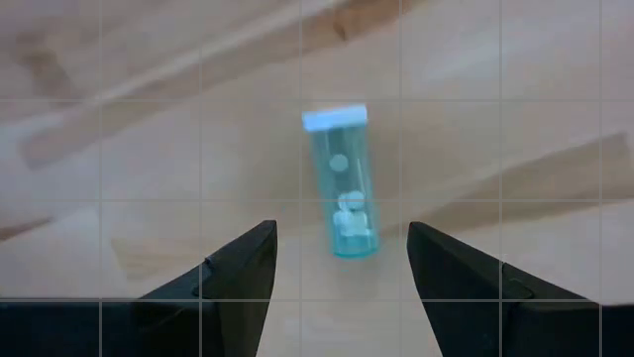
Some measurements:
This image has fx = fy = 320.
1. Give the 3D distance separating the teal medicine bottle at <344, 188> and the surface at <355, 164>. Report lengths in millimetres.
~12 mm.
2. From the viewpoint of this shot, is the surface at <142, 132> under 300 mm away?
Yes.
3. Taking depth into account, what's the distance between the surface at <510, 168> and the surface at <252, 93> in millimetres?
~125 mm.
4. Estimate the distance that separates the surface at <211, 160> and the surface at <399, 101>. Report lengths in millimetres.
~94 mm.
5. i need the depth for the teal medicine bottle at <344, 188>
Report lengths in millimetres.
~147 mm.
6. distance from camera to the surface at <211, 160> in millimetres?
~158 mm.
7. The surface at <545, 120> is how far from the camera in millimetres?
~142 mm.
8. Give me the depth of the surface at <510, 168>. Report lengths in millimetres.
~148 mm.
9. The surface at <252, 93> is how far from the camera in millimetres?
~150 mm.
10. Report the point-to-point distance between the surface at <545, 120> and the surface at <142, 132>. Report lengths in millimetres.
~190 mm.
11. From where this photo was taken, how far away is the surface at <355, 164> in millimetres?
~146 mm.
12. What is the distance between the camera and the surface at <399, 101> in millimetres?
~146 mm.
